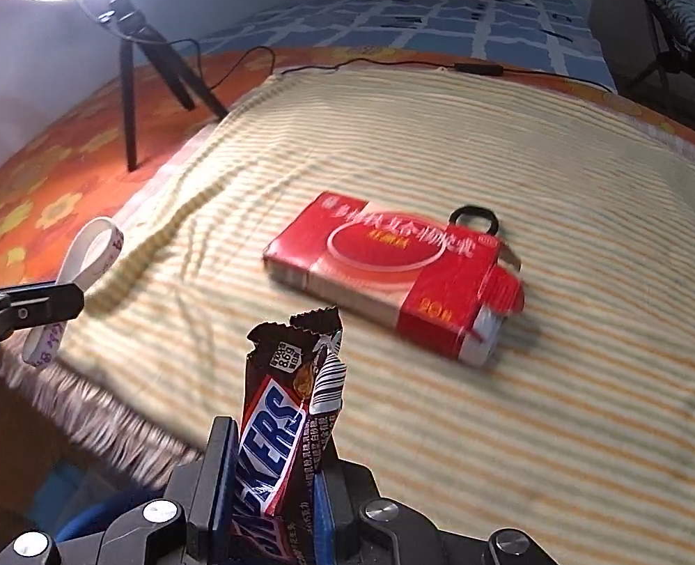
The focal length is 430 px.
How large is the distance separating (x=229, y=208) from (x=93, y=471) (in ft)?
1.488

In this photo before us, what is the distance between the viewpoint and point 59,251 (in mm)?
353

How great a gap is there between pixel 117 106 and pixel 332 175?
52.4 cm

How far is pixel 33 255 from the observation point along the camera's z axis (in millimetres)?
358

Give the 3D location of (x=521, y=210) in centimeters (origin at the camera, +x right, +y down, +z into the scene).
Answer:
(13.4, -5.6, 30.4)

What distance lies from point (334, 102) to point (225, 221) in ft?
0.683

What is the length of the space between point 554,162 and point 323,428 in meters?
0.349

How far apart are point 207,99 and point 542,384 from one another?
1.406 ft

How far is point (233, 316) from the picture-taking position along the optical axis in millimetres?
261

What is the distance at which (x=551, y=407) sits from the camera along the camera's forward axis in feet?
0.669

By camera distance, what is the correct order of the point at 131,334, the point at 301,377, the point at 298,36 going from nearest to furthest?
the point at 301,377
the point at 131,334
the point at 298,36

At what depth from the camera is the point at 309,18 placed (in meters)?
0.923

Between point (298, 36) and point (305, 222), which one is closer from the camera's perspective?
point (305, 222)

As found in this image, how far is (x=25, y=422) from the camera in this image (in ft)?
1.815

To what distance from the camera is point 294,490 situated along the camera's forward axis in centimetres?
8.8

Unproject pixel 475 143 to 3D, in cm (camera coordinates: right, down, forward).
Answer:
(12.1, -12.7, 36.9)

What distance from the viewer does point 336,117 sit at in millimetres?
418

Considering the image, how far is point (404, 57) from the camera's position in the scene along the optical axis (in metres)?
0.572

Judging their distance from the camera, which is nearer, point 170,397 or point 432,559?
point 432,559

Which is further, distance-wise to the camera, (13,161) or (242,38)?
(242,38)

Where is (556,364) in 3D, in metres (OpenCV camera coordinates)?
(0.120, 0.043, 0.220)

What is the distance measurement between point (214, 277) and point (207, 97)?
26.3 centimetres

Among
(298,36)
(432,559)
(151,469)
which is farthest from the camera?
(298,36)
